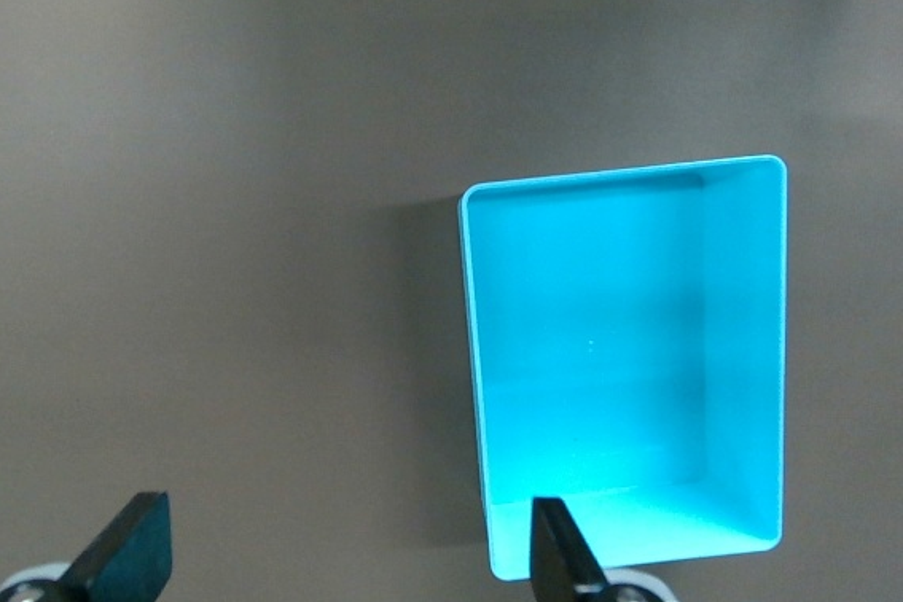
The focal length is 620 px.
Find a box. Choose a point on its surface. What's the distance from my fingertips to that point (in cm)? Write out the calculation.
Where the fingertips would meet: at (356, 510), depth ~ 16.4 cm
Box: at (625, 365), depth ~ 56.0 cm
Forward = object depth - fingertip depth = 56.0 - 16.4 = 39.6 cm
Right of the fingertips ~ 21.8 cm
Down from the fingertips ~ 1.3 cm
Distance = sqrt(forward**2 + right**2 + down**2) = sqrt(39.6**2 + 21.8**2 + 1.3**2) = 45.2 cm
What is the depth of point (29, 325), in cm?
53.7
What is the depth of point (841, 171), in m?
0.53
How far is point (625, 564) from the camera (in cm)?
47.6
